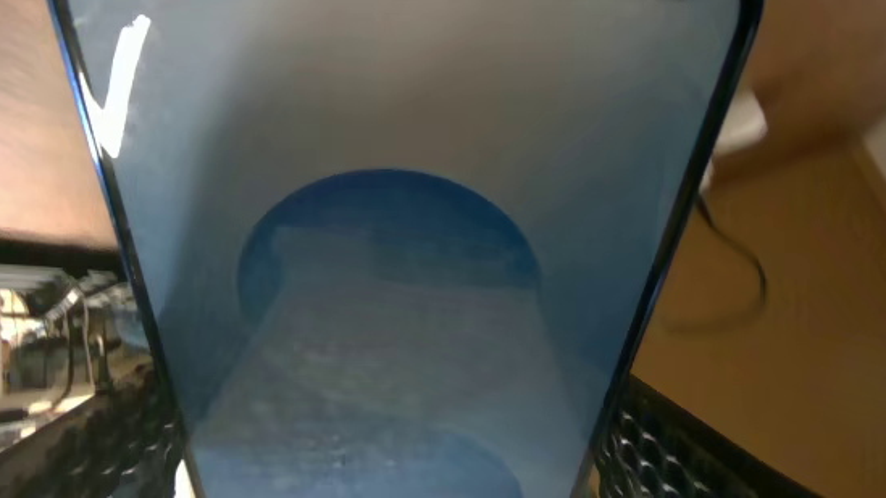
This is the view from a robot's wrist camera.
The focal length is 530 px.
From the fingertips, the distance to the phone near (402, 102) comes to 5.8 cm.
